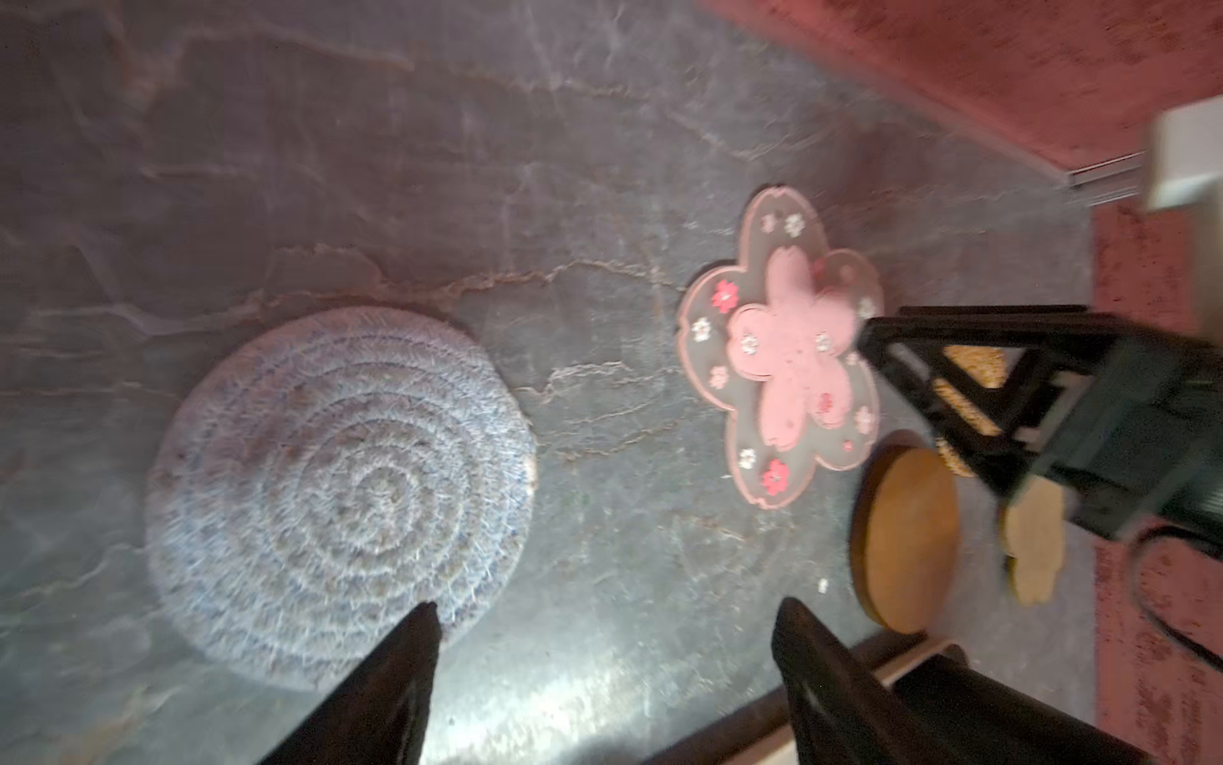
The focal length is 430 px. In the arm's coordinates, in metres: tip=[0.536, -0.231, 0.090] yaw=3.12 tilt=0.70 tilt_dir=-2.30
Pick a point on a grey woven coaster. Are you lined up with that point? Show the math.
Grey woven coaster: pixel (337, 496)
Spot straight below the gripper: (516, 537)
Error right in the image ≈ -0.055 m
Error up in the image ≈ 0.019 m
Image right, in the arm's axes = (cos(yaw), sin(yaw)) = (cos(3.12), sin(3.12)) = (-1.000, 0.022)
Image up, in the arm's axes = (-sin(yaw), cos(yaw)) = (-0.022, -1.000)
Move = error right * image right + error up * image up = -0.055 * (-1.000, 0.022) + 0.019 * (-0.022, -1.000) = (0.055, -0.020) m
New position = tip + move = (0.536, -0.231) + (0.055, -0.020) = (0.591, -0.251) m
Distance to move = sqrt(0.055^2 + (-0.020)^2) = 0.059 m
Lined up (within 0.02 m)? 0.059 >= 0.02, so no
